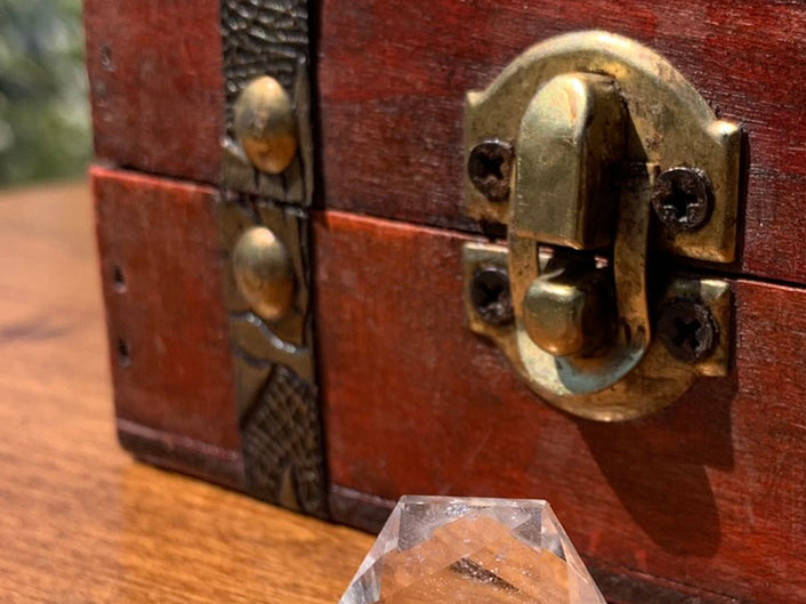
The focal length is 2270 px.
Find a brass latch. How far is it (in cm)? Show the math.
Pixel: (601, 224)
Opposite edges: (580, 32), (621, 416)
Size in pixels = √((621 - 580)² + (416 - 32)²) = 386 px
Physical size ≈ 3.8 cm
Depth = focal length × physical size / size in pixels = 2270 × 3.8 / 386 = 22.3 cm
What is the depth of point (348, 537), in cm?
26.3
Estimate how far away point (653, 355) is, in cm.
22.5
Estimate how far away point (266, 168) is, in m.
0.25
